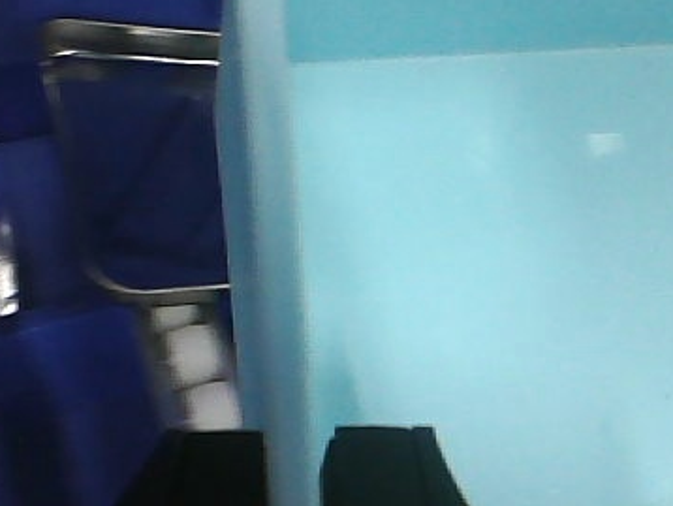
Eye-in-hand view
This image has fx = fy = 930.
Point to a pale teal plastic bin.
x=587, y=345
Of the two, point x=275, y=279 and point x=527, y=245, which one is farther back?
point x=527, y=245
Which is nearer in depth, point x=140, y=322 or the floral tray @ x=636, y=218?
I don't see a floral tray.
